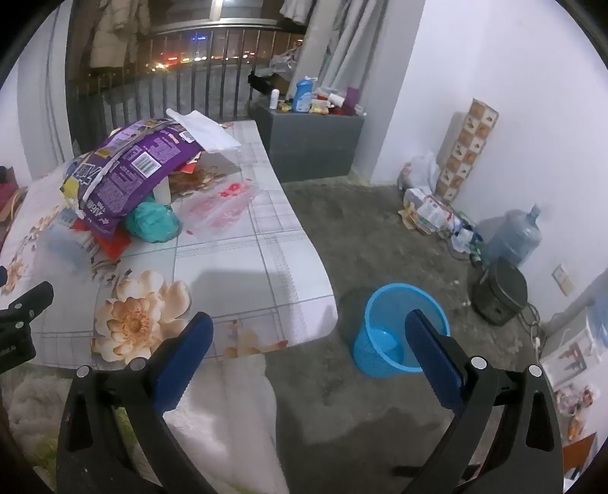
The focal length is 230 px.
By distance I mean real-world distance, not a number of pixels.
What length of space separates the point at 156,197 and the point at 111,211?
0.076 m

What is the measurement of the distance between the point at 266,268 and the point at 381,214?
1.097 meters

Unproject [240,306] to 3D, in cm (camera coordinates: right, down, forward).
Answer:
(-7.2, 5.5, 22.8)

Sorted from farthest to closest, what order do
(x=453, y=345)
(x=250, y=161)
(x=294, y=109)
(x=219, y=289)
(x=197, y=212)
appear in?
1. (x=294, y=109)
2. (x=250, y=161)
3. (x=197, y=212)
4. (x=219, y=289)
5. (x=453, y=345)

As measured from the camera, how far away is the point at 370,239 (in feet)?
3.533

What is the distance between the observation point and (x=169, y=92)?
169.3 centimetres

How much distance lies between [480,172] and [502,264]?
27.23 inches

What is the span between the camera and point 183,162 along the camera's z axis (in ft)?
0.841

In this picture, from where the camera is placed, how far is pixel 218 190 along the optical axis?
33.5 centimetres

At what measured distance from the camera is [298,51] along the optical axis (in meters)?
1.072

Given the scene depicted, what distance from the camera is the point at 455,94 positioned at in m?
1.076

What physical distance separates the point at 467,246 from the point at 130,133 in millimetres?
1512

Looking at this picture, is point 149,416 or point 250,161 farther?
point 250,161

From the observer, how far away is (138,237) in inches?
9.61

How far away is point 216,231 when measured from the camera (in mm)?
284

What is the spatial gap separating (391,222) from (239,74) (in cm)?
213.1

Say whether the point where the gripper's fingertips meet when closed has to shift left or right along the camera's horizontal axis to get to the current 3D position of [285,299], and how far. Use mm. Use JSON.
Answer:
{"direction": "left", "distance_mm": 28}

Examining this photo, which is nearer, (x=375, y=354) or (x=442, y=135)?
(x=375, y=354)

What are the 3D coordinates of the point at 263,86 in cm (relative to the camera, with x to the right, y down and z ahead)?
(-38.7, -136.3, 154.3)

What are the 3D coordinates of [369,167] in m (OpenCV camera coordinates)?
(0.379, -0.561, 1.427)

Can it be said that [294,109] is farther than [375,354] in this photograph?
Yes

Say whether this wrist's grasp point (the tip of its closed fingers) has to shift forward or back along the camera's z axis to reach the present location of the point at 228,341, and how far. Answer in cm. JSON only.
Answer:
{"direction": "forward", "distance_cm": 7.4}

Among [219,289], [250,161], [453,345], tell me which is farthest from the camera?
[250,161]

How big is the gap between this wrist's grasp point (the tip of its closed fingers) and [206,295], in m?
0.149

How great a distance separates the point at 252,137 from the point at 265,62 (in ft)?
7.173

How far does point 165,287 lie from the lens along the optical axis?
0.721 feet

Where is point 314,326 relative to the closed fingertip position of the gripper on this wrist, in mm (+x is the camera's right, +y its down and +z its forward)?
(2, 40, 105)
